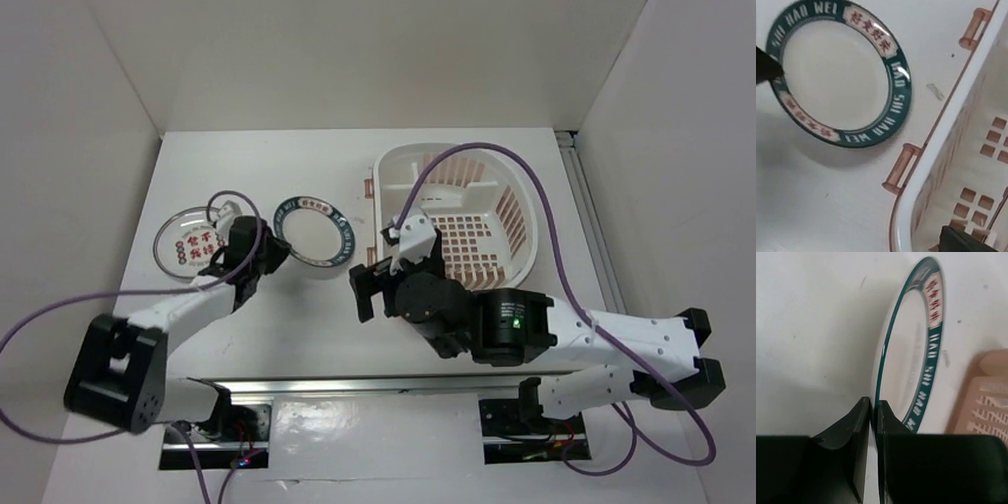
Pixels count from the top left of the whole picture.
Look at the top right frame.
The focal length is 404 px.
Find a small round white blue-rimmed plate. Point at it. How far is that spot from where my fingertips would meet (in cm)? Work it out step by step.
Where the fingertips would meet: at (821, 235), depth ≈ 14.9 cm
Small round white blue-rimmed plate: at (839, 69), depth ≈ 51.4 cm
Ahead = object depth - fingertip depth = 51.4 - 14.9 = 36.5 cm
Right of the fingertips ≈ 0.8 cm
Down from the fingertips ≈ -16.5 cm
Total distance = √(ahead² + right² + down²) = √(36.5² + 0.8² + (-16.5)²) = 40.1 cm
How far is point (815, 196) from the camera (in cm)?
49.2
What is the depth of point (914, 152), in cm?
34.4
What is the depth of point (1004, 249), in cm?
40.0
